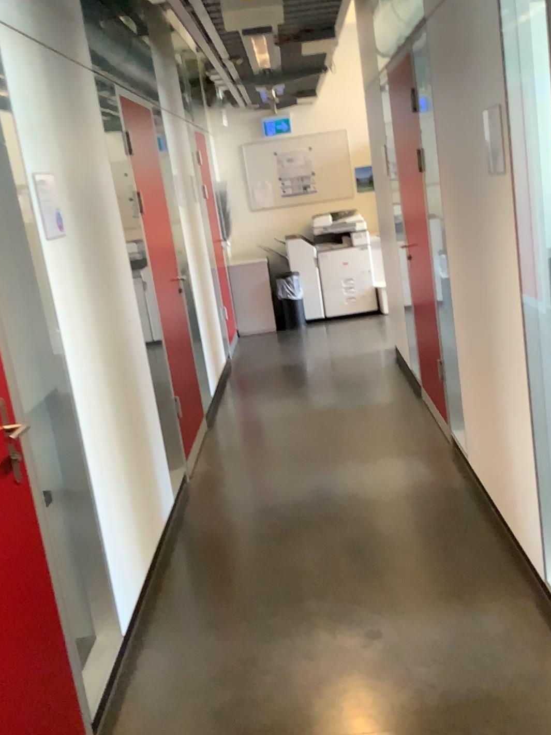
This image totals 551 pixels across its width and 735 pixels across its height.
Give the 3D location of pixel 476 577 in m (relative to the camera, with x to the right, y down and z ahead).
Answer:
(0.76, 0.80, 3.10)

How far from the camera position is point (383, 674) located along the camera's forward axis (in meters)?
2.61

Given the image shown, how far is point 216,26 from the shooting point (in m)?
3.90

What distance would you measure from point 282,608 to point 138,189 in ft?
7.85

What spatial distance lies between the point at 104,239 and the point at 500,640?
2151 millimetres

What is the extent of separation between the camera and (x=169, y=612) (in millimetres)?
3205

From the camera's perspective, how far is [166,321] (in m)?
4.61

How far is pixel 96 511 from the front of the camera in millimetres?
2890

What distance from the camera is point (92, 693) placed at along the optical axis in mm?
2596

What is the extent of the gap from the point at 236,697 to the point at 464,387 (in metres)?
1.81

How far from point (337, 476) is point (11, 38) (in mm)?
2652

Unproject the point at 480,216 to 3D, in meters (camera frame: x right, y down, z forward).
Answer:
(0.76, -0.56, 3.04)

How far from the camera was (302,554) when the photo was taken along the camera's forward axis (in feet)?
11.6

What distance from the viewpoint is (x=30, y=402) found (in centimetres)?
252

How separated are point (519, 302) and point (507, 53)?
776 millimetres

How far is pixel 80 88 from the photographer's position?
3334 mm

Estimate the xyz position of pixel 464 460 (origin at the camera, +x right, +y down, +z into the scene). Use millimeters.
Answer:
(958, 473, 4133)
